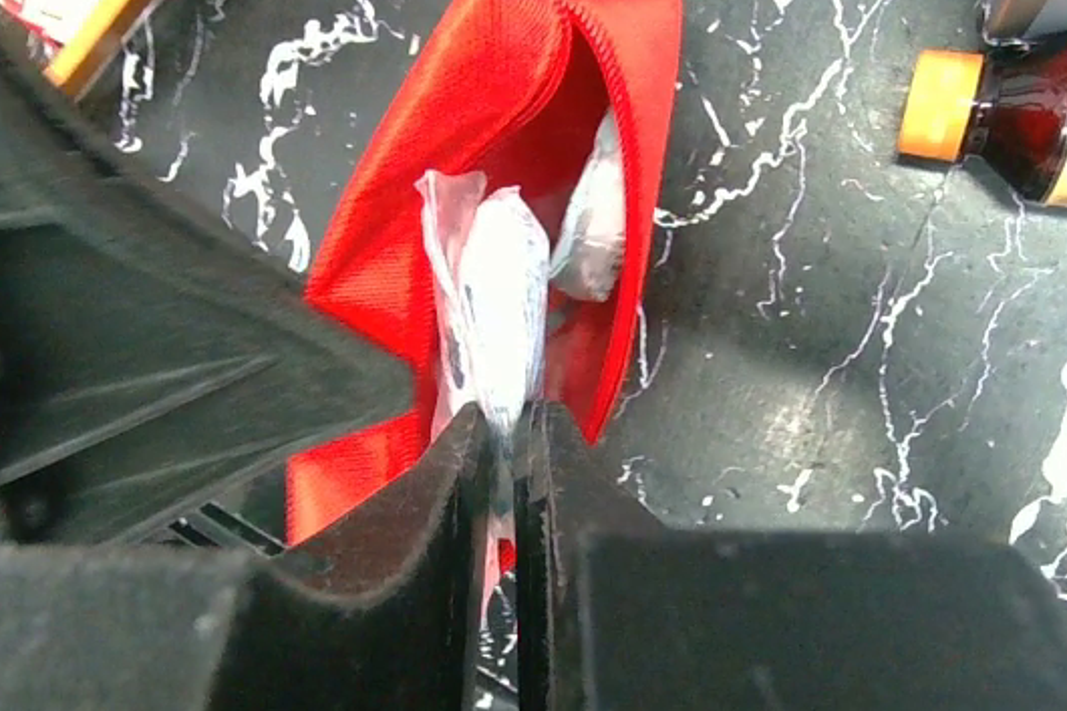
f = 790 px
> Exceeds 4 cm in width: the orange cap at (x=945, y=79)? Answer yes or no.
No.
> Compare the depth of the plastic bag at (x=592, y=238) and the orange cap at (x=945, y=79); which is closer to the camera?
Closer: the plastic bag
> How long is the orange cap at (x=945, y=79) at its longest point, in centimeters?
About 3 cm, I think.
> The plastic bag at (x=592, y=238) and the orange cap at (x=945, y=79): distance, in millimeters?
Roughly 113 mm in a straight line.
